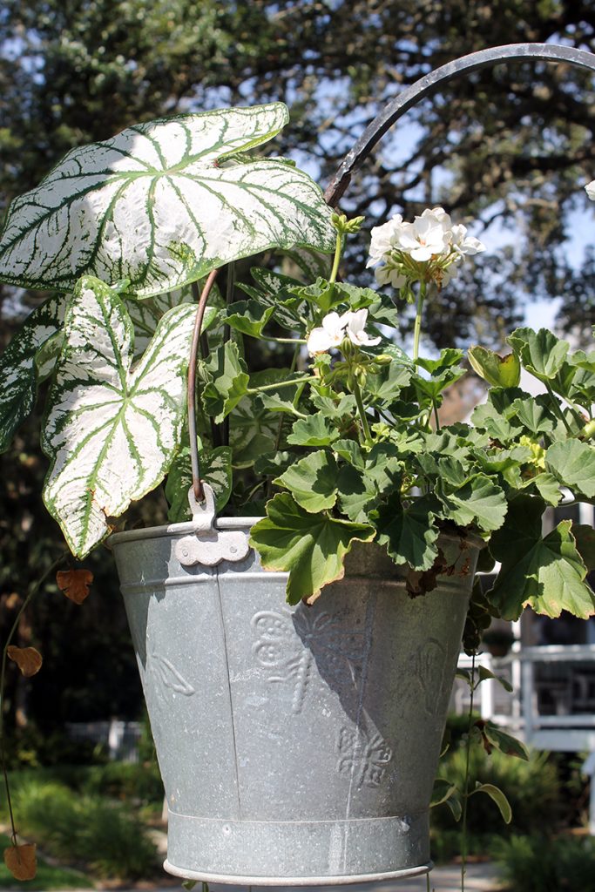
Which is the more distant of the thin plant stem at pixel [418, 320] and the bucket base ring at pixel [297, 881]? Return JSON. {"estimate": "thin plant stem"}
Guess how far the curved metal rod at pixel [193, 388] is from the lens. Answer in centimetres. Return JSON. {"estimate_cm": 103.0}
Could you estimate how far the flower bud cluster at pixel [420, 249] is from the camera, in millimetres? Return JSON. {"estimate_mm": 1120}
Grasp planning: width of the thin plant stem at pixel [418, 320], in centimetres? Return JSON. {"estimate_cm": 0.4}
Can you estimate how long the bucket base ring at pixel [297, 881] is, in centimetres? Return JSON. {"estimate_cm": 18.0}
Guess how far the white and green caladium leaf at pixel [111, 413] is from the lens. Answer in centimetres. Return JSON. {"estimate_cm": 106.3}
